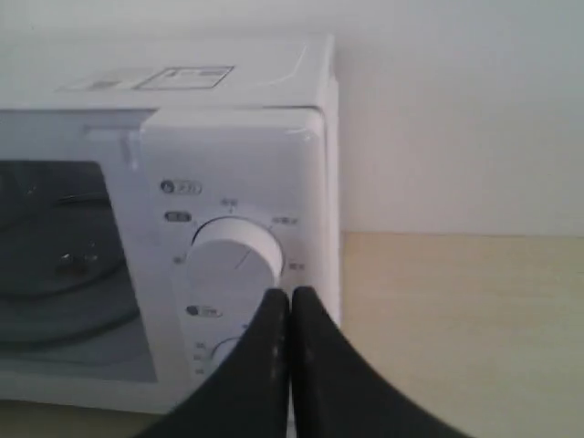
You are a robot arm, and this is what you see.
In this image, the depth of the dial panel at pixel (235, 251) is roughly 198 mm.
Depth comparison of the point at (95, 402) and the point at (446, 78): the farther is the point at (446, 78).
As the crow flies, the point at (95, 402) to the point at (446, 78) is 432 mm.
The distance between the lens and the point at (68, 99) is 237 mm.
